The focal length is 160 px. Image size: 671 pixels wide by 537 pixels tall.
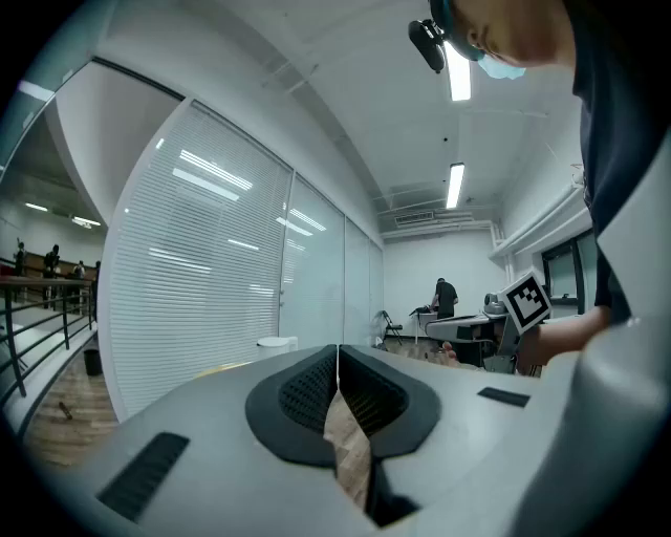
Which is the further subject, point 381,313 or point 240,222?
point 381,313

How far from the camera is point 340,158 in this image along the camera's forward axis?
7.921 ft

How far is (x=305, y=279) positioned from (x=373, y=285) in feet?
7.238

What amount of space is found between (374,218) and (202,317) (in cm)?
387.8

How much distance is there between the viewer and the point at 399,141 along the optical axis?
2.015m

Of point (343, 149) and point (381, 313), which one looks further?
point (381, 313)

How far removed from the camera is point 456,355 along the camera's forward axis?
0.635 ft

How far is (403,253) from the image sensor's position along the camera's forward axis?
4209mm

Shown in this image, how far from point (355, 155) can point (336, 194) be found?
1.025 m

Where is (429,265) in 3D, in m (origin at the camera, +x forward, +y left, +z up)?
(3.851, -2.443, 0.052)

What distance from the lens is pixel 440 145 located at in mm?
1928

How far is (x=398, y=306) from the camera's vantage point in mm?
3987

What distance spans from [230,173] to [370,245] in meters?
2.950

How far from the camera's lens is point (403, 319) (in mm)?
3875

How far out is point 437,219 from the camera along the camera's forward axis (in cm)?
347.3

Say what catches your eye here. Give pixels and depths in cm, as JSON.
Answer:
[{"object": "kettle", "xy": [278, 345], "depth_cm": 61.0}]

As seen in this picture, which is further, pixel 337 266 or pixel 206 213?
pixel 337 266

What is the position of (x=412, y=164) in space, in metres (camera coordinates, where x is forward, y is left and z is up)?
(2.443, -1.386, 1.914)
